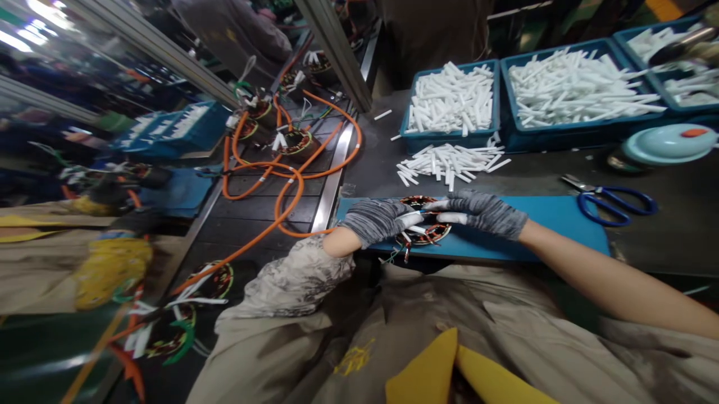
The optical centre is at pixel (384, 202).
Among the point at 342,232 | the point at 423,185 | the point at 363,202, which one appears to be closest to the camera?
the point at 342,232

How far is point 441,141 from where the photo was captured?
1.247ft

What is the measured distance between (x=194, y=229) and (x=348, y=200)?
58.7cm

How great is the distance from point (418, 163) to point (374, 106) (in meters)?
0.38

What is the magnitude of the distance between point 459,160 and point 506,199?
0.484 feet

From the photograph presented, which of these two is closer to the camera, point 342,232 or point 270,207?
point 342,232

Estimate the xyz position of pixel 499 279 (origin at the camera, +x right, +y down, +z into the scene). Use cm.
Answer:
(25.4, 22.4, 38.7)

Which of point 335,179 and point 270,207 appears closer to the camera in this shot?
point 335,179

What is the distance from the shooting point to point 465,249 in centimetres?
34.1

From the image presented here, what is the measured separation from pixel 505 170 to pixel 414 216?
10.87 inches

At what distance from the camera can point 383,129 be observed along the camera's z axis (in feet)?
1.81

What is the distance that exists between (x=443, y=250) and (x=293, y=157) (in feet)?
1.91

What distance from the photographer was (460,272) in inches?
16.98

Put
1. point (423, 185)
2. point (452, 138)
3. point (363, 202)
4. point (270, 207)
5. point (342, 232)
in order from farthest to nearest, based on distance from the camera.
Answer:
1. point (270, 207)
2. point (423, 185)
3. point (452, 138)
4. point (363, 202)
5. point (342, 232)

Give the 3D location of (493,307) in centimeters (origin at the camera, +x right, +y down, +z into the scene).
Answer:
(15.7, 19.8, 25.1)

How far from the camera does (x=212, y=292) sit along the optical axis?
388mm

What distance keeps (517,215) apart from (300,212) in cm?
49.5

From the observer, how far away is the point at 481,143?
38.0 centimetres

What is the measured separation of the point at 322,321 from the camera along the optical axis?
0.893ft

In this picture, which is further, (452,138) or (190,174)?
(190,174)

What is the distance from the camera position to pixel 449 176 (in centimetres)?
39.7

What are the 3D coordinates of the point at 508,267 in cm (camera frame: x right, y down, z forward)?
(29.4, 20.5, 41.8)

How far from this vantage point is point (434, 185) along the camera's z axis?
41.4 centimetres
